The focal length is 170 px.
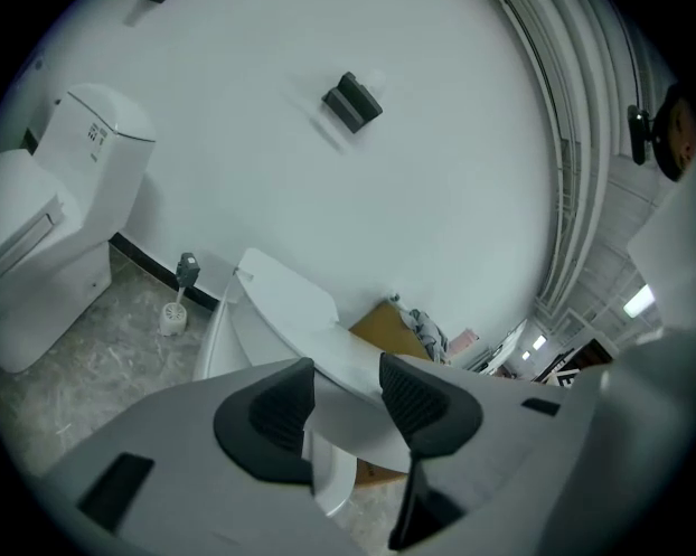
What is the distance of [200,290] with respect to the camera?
0.65m

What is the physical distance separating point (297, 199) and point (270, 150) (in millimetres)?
201

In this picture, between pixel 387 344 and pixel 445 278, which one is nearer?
pixel 387 344

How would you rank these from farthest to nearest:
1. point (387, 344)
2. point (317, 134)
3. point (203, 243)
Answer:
point (387, 344) → point (203, 243) → point (317, 134)

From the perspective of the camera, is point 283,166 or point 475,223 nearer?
point 283,166

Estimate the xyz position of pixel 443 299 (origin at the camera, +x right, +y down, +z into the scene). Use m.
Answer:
(0.723, 0.162, 1.170)

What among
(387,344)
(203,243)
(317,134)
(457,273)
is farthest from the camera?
(457,273)

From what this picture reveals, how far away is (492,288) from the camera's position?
133.8cm

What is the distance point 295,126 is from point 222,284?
0.72 m

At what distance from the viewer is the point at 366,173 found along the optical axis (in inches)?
23.17

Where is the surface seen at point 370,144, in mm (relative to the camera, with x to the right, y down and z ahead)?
(87, -501, 530)

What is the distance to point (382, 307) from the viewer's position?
0.96 metres

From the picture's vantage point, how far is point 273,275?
0.50m

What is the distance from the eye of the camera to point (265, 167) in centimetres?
48.8

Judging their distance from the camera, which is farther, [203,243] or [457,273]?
[457,273]

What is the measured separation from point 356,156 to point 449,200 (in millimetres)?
521

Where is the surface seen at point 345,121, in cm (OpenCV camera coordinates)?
(-0.9, -55.0, 46.1)

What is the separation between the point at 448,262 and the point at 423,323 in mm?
470

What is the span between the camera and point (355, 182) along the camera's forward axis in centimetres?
59.8

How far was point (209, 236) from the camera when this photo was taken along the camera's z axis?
1.811ft

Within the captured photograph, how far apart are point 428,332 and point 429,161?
2.506 ft

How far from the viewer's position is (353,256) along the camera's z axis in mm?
778

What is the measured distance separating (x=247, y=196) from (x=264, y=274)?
31.7 cm
